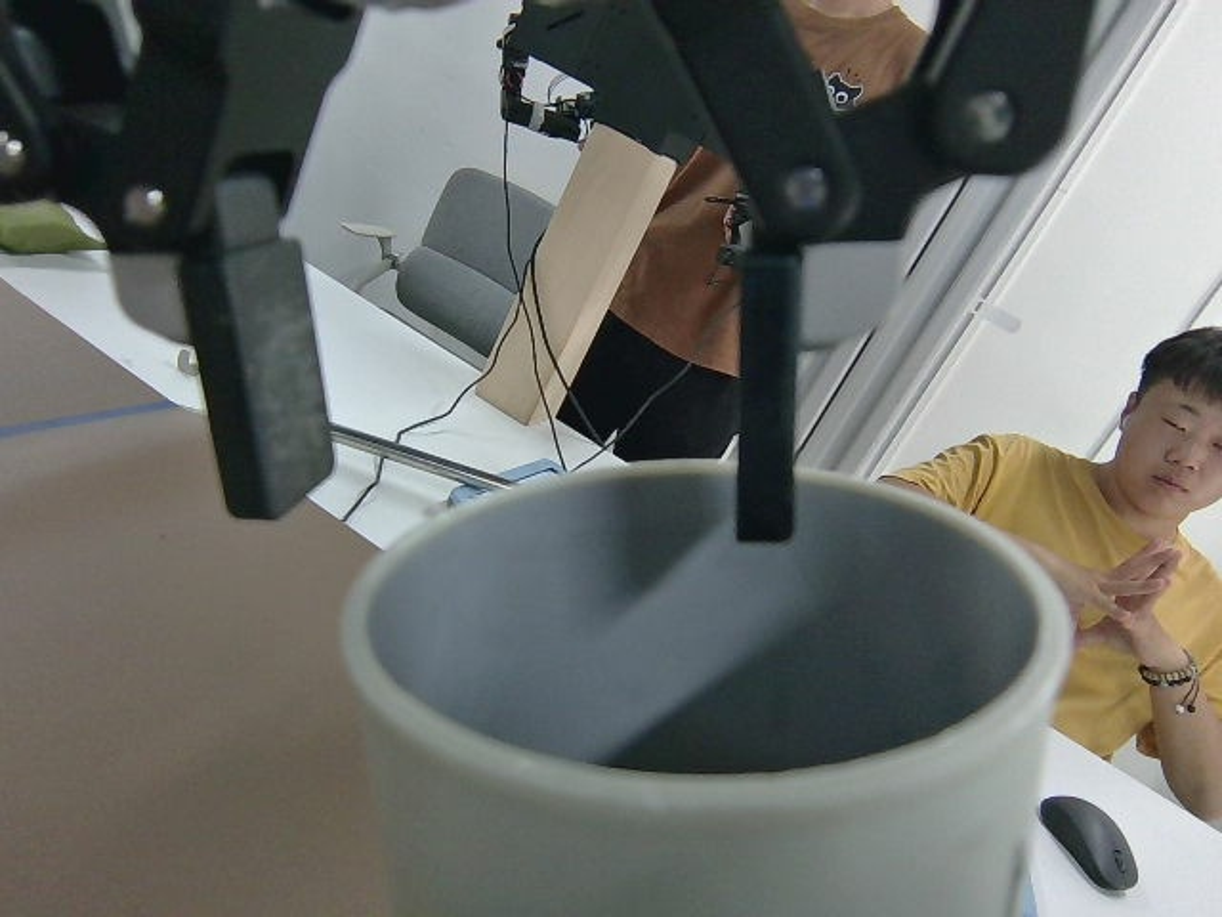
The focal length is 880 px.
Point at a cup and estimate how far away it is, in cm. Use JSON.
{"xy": [642, 715], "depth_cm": 14.6}
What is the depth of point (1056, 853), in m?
0.861
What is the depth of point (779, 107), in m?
0.100
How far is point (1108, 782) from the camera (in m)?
1.064
